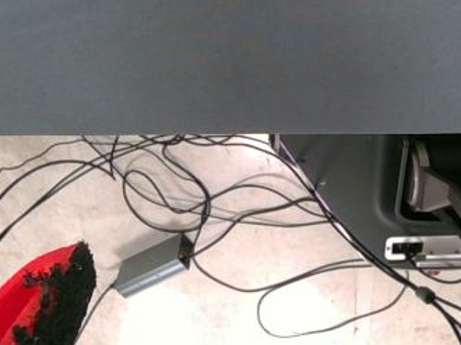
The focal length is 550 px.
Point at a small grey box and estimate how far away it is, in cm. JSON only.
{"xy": [168, 257], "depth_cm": 145.4}
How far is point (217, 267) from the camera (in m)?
1.55
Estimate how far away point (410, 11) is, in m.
0.22
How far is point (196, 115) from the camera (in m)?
0.25
